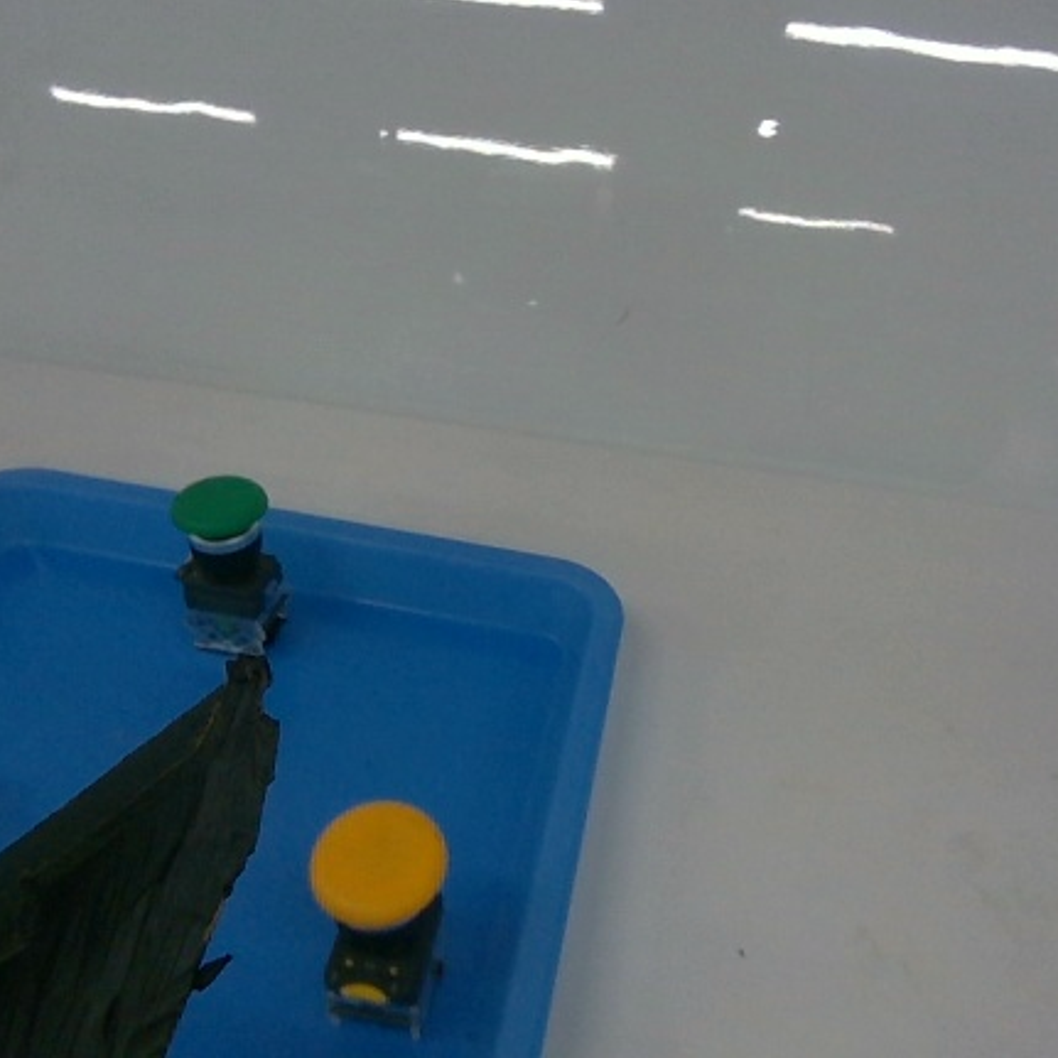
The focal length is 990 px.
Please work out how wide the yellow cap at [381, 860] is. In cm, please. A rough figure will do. I'd estimate 4 cm.
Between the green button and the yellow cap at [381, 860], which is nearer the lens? the yellow cap
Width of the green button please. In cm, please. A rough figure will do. It measures about 4 cm.
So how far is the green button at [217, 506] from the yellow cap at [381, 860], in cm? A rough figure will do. Around 18 cm.
